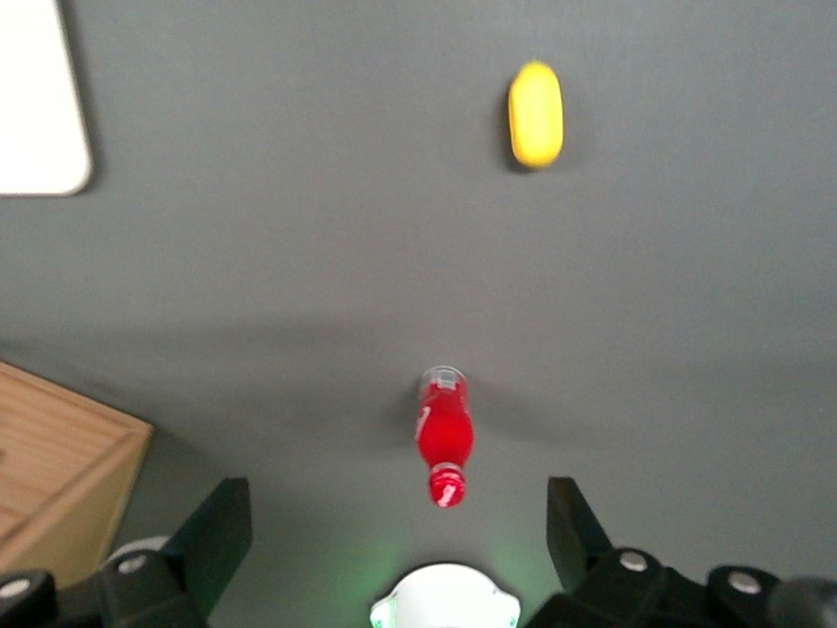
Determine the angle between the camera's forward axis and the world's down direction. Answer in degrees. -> 17
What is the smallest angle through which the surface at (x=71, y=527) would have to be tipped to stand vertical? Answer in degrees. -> 3
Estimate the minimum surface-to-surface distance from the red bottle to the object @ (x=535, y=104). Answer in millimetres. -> 210
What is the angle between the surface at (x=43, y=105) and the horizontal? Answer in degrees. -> 0
